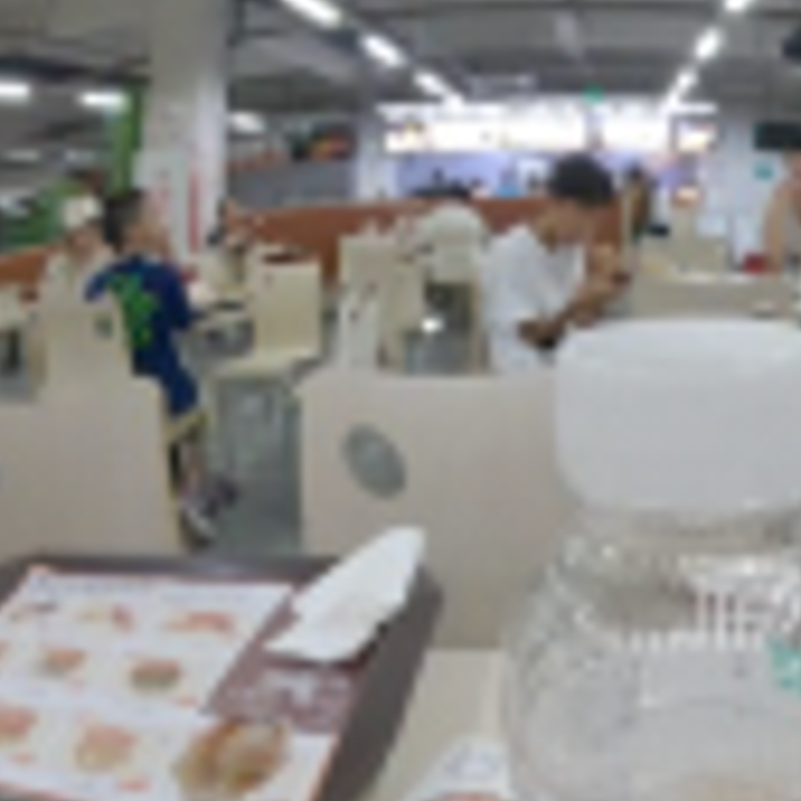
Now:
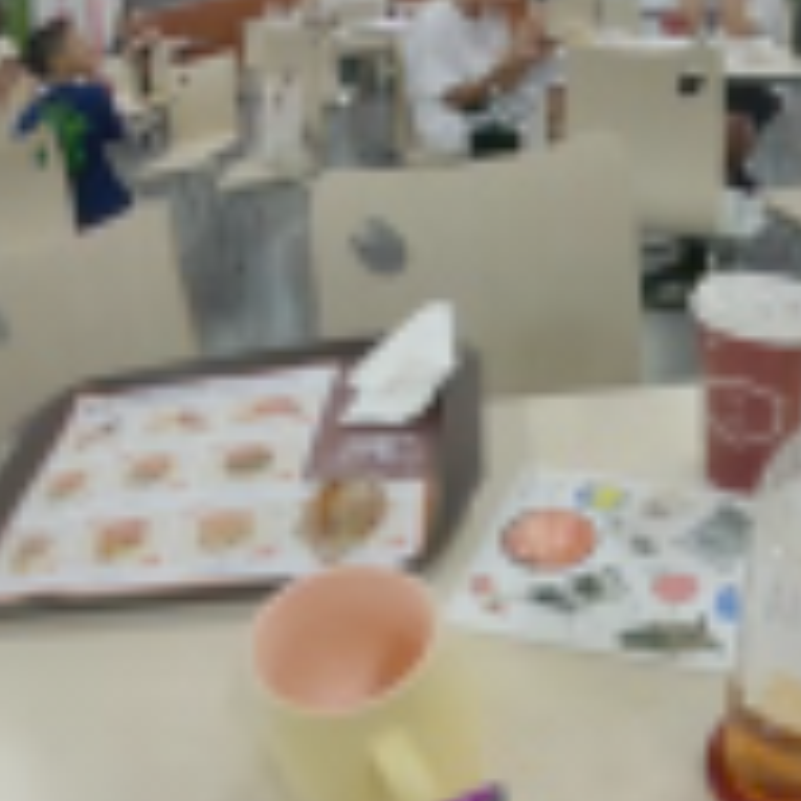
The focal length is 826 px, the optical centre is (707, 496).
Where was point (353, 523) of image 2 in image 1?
[236, 772]
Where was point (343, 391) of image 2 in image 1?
[285, 615]
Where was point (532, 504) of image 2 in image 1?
[457, 787]
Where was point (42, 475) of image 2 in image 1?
out of view
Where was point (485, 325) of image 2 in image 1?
[489, 562]
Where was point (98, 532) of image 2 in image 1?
out of view
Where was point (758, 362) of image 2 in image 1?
hidden
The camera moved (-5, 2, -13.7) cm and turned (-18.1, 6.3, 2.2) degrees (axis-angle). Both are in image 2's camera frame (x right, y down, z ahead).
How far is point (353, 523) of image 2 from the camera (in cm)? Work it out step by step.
Same point in image 1: (236, 772)
Lens distortion: too large to triangulate
Estimated depth ≈ 48.7 cm
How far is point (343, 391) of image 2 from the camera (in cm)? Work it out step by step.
Same point in image 1: (285, 615)
Lens distortion: too large to triangulate
Estimated depth ≈ 60.4 cm
